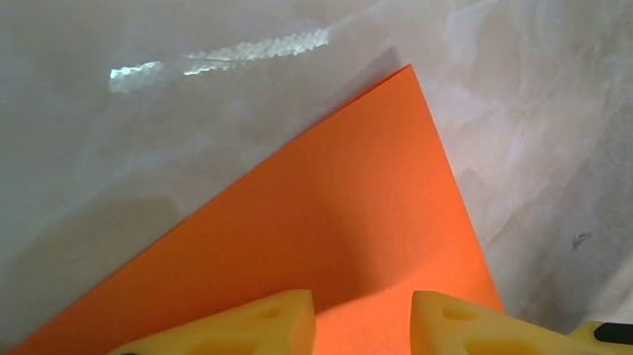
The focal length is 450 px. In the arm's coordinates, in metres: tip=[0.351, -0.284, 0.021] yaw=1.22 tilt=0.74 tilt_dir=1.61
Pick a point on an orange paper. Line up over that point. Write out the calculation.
Orange paper: pixel (342, 212)
Spot straight below the gripper: (344, 300)
Gap right in the image ≈ -0.001 m
Gap up in the image ≈ 0.020 m
Image right, in the arm's axes = (cos(yaw), sin(yaw)) = (cos(1.22), sin(1.22)) = (0.344, 0.939)
Image up, in the arm's axes = (-sin(yaw), cos(yaw)) = (-0.939, 0.344)
Move = gap right × image right + gap up × image up = -0.001 × (0.344, 0.939) + 0.020 × (-0.939, 0.344) = (-0.019, 0.006) m
Goal = tip + move = (0.351, -0.284) + (-0.019, 0.006) = (0.332, -0.278) m
Distance to move = √((-0.019)² + 0.006²) = 0.01992 m
Lined up to begin with (within 0.02 m)? 0.01992 < 0.02, so yes
